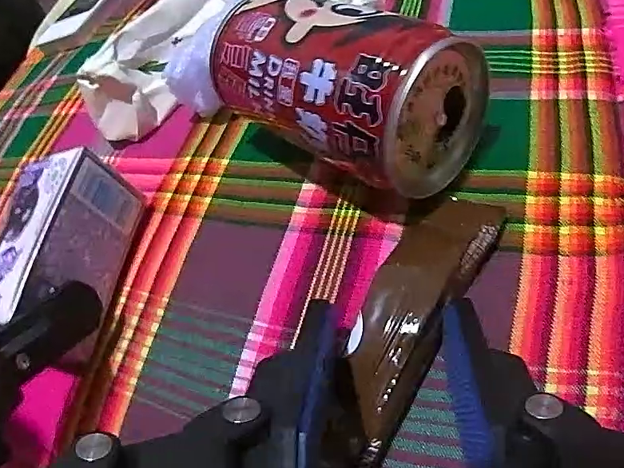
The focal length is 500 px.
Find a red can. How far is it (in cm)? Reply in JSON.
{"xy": [388, 95], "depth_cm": 11.9}
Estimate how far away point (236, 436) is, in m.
0.071
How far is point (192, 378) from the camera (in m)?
0.136
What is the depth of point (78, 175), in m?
0.147
